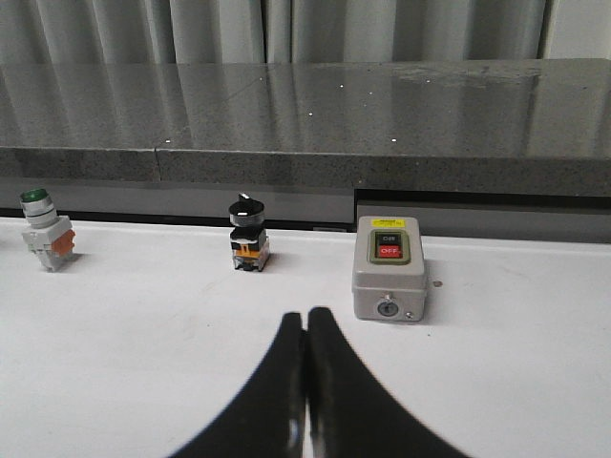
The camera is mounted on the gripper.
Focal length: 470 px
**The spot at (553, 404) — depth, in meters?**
0.313 m.

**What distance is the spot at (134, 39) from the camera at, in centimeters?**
113.1 cm.

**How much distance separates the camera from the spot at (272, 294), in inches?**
17.1 in.

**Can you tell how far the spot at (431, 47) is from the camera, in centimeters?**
104.6 cm.

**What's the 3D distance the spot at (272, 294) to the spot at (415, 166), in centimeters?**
19.3 cm.

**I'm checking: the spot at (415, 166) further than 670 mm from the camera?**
No.

